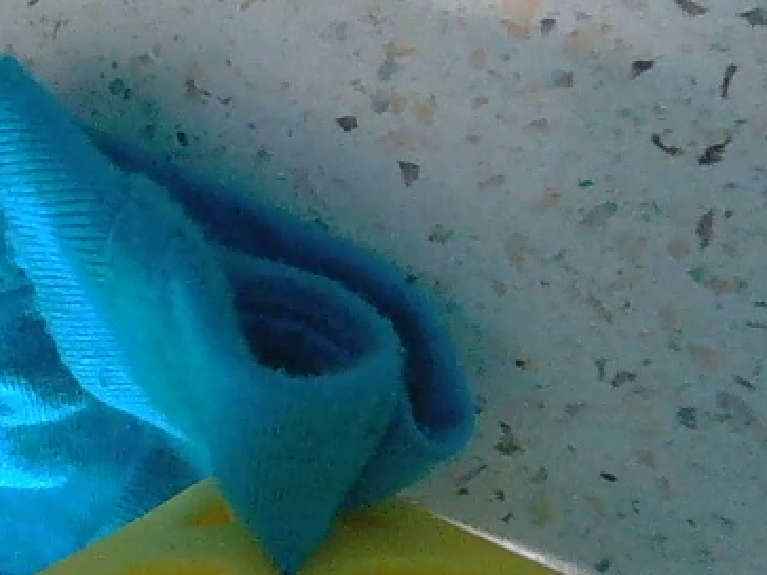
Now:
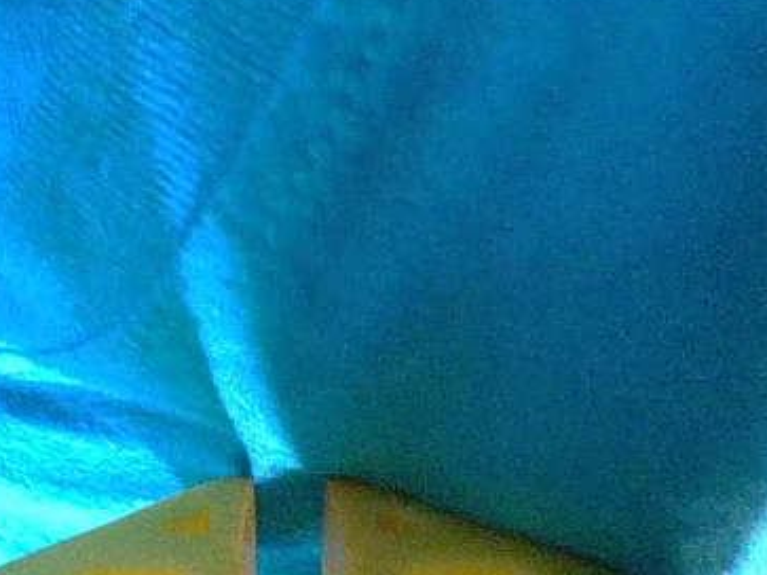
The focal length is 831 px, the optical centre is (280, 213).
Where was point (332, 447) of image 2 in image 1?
moved
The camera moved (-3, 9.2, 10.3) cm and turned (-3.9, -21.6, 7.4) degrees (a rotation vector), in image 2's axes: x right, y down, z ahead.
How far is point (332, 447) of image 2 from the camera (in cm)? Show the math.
Same point in image 1: it moved, so can't triangulate
Depth ≈ 9.3 cm
